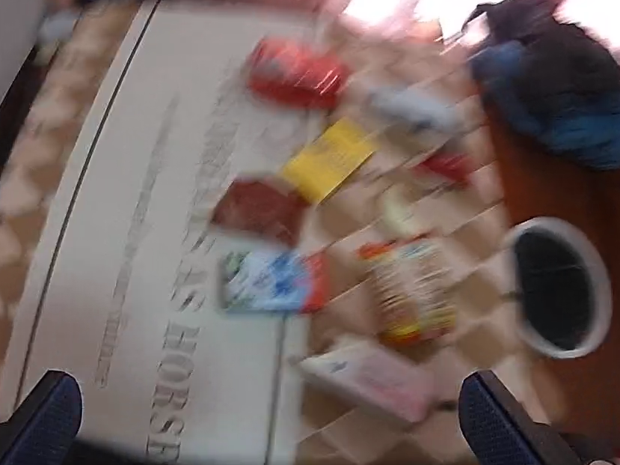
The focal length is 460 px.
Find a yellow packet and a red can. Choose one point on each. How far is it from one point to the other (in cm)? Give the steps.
Yellow packet: pixel (328, 159), depth ≈ 46.4 cm
Red can: pixel (296, 76), depth ≈ 45.8 cm
Gap in the image plane ≈ 9.5 cm
Depth gap = 46.4 - 45.8 = 0.6 cm
Distance = √(gap in the image plane² + depth gap²) = √(9.5² + 0.6²) = 9.5 cm
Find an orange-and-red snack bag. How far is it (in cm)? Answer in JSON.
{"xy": [412, 290], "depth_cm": 41.1}
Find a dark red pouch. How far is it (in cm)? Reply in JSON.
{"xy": [261, 207], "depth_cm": 42.3}
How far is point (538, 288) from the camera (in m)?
0.772
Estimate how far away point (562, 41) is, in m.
0.926
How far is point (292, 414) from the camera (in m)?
0.357
